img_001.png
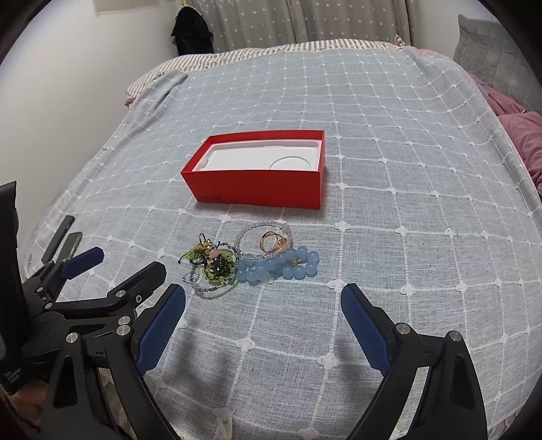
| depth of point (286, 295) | 19.0 cm |
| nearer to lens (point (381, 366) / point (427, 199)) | Point (381, 366) |
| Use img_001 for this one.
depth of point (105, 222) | 33.2 cm |
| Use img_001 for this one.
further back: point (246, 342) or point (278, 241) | Point (278, 241) |
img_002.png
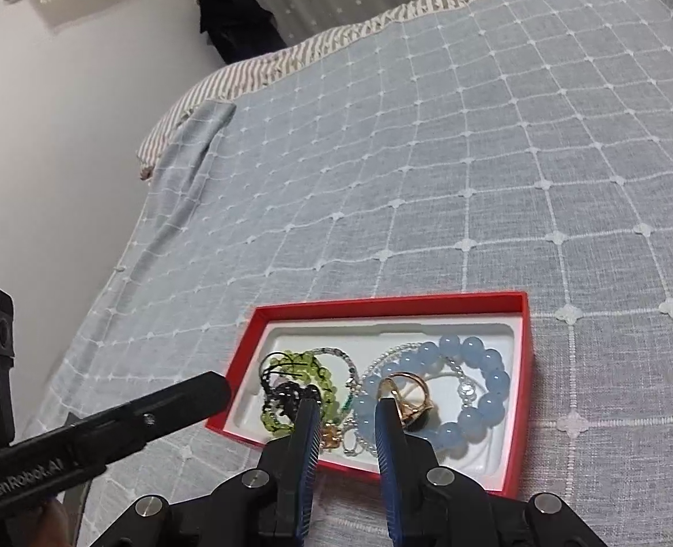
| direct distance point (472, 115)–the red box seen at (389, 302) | 36.6 cm |
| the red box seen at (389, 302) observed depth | 19.2 cm |
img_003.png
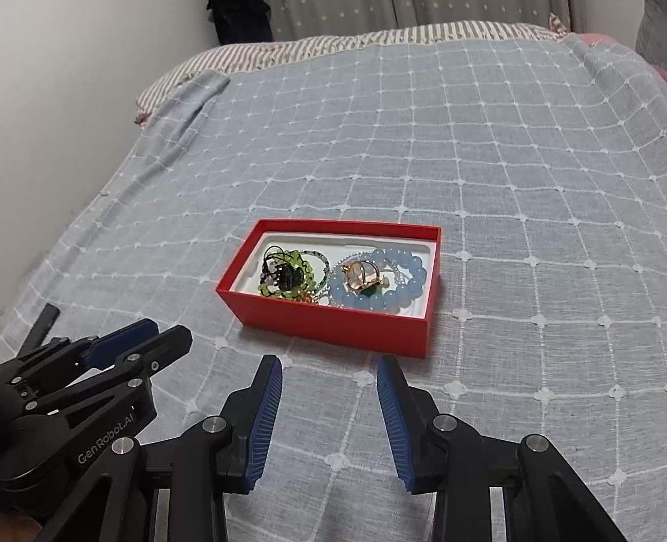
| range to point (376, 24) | 172.4 cm |
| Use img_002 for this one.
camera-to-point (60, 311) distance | 121.0 cm |
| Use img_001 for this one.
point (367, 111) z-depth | 42.1 cm |
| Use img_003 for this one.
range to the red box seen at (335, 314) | 22.6 cm |
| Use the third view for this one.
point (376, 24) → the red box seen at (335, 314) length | 235.1 cm |
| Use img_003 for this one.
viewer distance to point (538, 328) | 22.5 cm |
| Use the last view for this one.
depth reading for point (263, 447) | 7.9 cm |
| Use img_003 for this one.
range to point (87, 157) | 122.0 cm |
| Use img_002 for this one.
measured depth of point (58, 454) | 7.5 cm |
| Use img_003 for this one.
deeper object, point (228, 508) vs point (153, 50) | Point (153, 50) |
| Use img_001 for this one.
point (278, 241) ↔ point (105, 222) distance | 35.5 cm |
